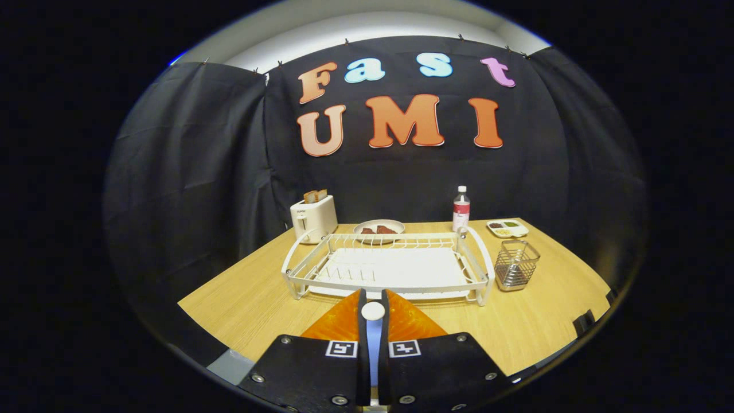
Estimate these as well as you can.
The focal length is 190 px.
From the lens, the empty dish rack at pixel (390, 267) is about 449 millimeters away.
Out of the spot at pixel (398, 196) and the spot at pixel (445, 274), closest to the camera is the spot at pixel (445, 274).
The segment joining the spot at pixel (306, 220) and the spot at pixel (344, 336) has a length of 584 millimeters.
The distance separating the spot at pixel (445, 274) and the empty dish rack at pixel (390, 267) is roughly 137 millimeters.
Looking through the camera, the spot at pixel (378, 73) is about 690 millimeters away.
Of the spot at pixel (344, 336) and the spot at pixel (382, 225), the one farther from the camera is the spot at pixel (382, 225).
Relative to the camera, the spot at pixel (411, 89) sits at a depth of 688 millimeters.
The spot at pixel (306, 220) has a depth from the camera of 620 millimeters.
